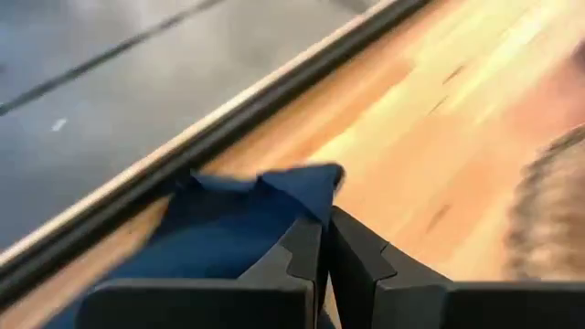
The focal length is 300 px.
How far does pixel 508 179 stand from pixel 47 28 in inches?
92.63

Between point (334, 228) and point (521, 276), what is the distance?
0.630 ft

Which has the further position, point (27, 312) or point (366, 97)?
point (366, 97)

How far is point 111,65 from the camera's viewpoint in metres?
1.54

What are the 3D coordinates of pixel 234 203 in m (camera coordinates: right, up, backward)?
(-0.045, -0.027, -0.220)

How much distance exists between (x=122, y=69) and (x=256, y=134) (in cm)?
159.3

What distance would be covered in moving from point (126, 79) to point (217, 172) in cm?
152.4

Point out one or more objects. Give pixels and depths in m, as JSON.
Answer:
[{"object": "navy napkin", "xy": [228, 228], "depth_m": 0.205}]

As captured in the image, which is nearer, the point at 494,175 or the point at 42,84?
the point at 494,175

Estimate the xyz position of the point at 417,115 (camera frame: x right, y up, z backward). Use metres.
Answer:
(0.115, 0.048, -0.277)

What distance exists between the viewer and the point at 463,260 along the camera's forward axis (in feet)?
0.68

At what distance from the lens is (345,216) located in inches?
3.69

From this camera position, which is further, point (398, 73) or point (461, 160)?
point (398, 73)

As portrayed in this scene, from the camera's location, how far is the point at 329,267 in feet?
0.31

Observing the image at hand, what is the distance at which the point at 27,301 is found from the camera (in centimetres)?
19.9

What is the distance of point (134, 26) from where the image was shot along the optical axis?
67.46 inches

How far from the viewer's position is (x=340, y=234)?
0.08m

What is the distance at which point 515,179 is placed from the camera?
24.0 cm
